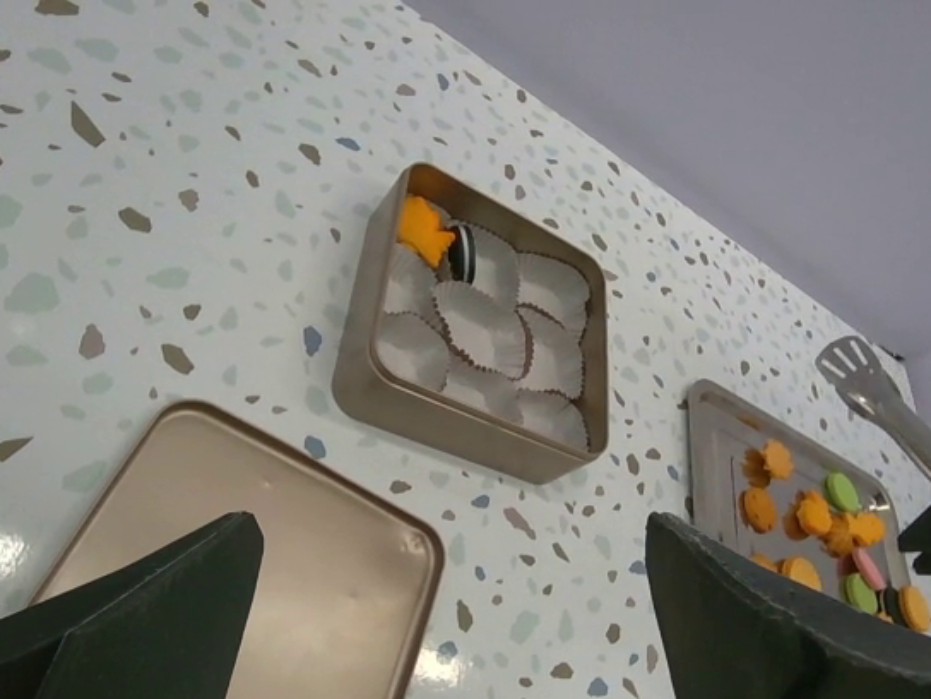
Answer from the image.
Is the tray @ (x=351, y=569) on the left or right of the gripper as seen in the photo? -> It's left for the tray @ (x=351, y=569).
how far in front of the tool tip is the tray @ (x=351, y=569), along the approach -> 0.110 meters forward.
